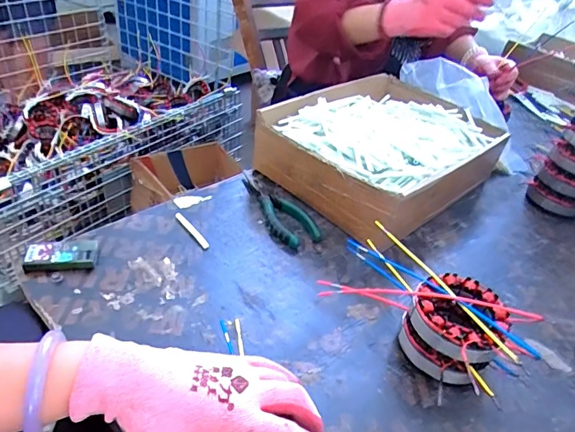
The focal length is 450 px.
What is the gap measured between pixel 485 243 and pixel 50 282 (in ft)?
1.720

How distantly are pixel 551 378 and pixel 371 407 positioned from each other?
0.193m

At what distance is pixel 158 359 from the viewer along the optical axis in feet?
0.996

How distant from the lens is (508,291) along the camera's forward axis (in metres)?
0.531

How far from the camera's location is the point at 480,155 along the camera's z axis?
0.600m

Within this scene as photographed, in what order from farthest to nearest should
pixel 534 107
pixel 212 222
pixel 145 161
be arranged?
pixel 145 161
pixel 534 107
pixel 212 222

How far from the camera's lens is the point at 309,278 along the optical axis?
49.9cm

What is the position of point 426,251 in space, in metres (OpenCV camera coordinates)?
(0.175, 0.045, 0.566)

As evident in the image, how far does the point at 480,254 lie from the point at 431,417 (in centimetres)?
26.0

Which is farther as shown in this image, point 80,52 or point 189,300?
point 80,52

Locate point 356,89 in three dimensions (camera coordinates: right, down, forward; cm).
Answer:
(11.3, -20.6, 73.5)

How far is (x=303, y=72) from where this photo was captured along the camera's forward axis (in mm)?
1042

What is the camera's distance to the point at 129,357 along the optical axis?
292 millimetres

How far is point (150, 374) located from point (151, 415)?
0.025 m

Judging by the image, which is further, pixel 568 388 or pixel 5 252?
pixel 5 252

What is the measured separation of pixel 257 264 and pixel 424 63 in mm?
502

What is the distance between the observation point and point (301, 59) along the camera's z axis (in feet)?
3.316

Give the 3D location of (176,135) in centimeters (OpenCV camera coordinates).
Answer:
(-30.9, -22.4, 125.5)

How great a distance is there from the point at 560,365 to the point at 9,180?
974 mm

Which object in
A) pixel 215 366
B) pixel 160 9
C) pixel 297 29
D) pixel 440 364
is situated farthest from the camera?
pixel 160 9

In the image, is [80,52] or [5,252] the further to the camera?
[80,52]

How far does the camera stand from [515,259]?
583mm

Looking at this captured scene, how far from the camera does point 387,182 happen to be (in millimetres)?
548
